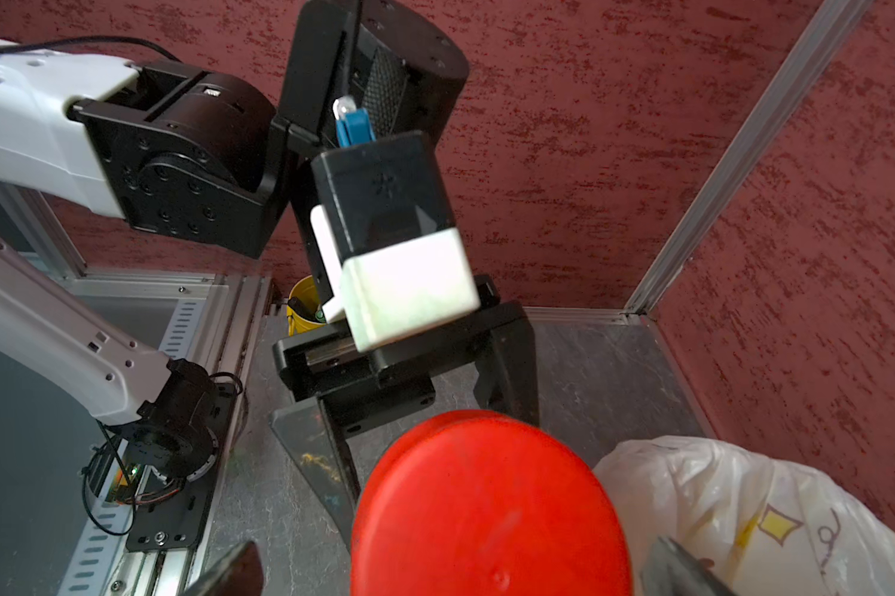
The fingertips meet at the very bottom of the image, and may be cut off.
In gripper coordinates, how is the cap at x=492, y=566 offset from the fingertips (centimetres)? Use signs: + is right and down and forward.

(0.9, -1.2, -0.8)

